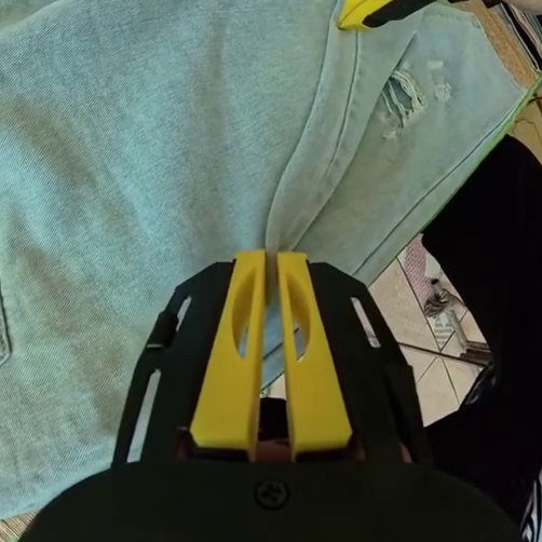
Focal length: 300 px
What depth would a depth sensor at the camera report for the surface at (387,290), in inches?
47.0 inches.
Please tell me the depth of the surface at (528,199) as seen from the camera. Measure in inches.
14.7 inches.
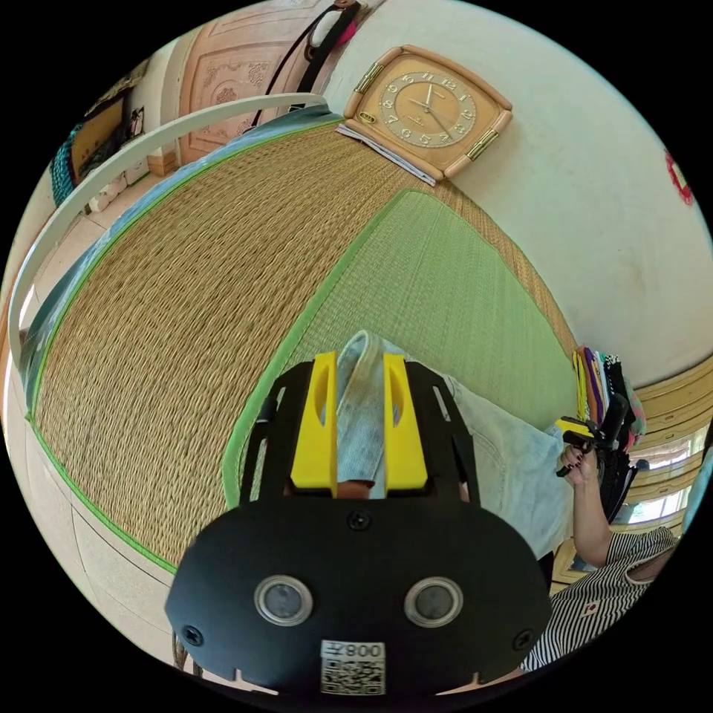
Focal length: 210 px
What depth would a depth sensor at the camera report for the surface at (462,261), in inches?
15.6 inches.
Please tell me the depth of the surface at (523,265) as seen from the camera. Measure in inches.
23.7 inches.
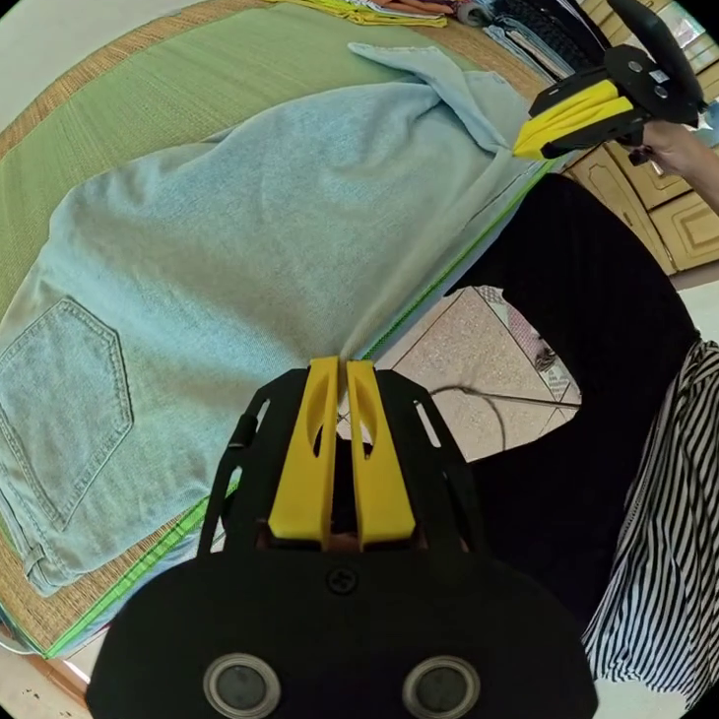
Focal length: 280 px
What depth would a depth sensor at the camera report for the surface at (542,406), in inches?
47.7 inches.
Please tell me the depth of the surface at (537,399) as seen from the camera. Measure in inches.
47.5 inches.
